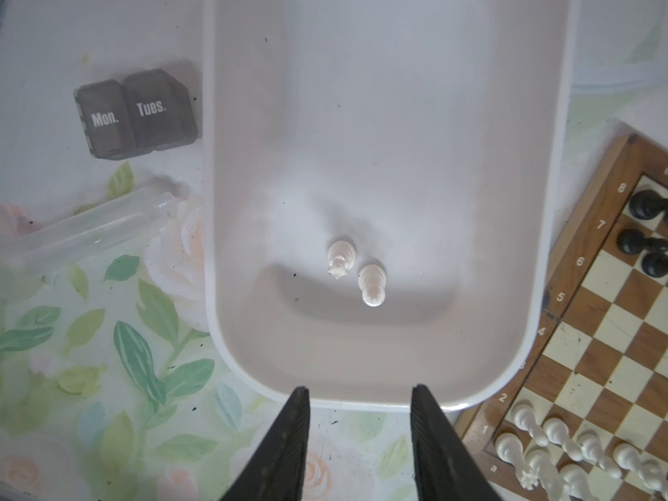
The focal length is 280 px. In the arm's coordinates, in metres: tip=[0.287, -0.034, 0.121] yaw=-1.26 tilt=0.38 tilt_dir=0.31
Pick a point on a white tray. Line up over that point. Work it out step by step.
White tray: at (384, 112)
Where the gripper would land: (359, 306)
Error right in the image ~ 0.016 m
Error up in the image ~ 0.123 m
Image right, in the arm's axes = (cos(yaw), sin(yaw)) = (cos(-1.26), sin(-1.26)) = (0.306, -0.952)
Image up, in the arm's axes = (-sin(yaw), cos(yaw)) = (0.952, 0.306)
Move = error right * image right + error up * image up = 0.016 * (0.306, -0.952) + 0.123 * (0.952, 0.306) = (0.122, 0.022) m
Goal = tip + move = (0.287, -0.034) + (0.122, 0.022) = (0.409, -0.012) m
Length of the move = sqrt(0.122**2 + 0.022**2) = 0.124 m
Lined up before moving (within 0.02 m)? 0.124 >= 0.02, so no
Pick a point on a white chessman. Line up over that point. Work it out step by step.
White chessman: at (507, 444)
Where the gripper would land: (359, 306)
Error right in the image ~ 0.102 m
Error up in the image ~ -0.085 m
Image right, in the arm's axes = (cos(yaw), sin(yaw)) = (cos(-1.26), sin(-1.26)) = (0.306, -0.952)
Image up, in the arm's axes = (-sin(yaw), cos(yaw)) = (0.952, 0.306)
Move = error right * image right + error up * image up = 0.102 * (0.306, -0.952) + (-0.085) * (0.952, 0.306) = (-0.050, -0.123) m
Goal = tip + move = (0.287, -0.034) + (-0.050, -0.123) = (0.237, -0.157) m
Length of the move = sqrt((-0.050)**2 + (-0.123)**2) = 0.133 m
Lined up before moving (within 0.02 m)? 0.133 >= 0.02, so no
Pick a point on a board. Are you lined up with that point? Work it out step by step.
Board: at (639, 367)
Where the gripper would land: (359, 306)
Error right in the image ~ 0.194 m
Error up in the image ~ -0.037 m
Image right, in the arm's axes = (cos(yaw), sin(yaw)) = (cos(-1.26), sin(-1.26)) = (0.306, -0.952)
Image up, in the arm's axes = (-sin(yaw), cos(yaw)) = (0.952, 0.306)
Move = error right * image right + error up * image up = 0.194 * (0.306, -0.952) + (-0.037) * (0.952, 0.306) = (0.024, -0.196) m
Goal = tip + move = (0.287, -0.034) + (0.024, -0.196) = (0.311, -0.230) m
Length of the move = sqrt(0.024**2 + (-0.196)**2) = 0.197 m
Lined up (within 0.02 m)? 0.197 >= 0.02, so no
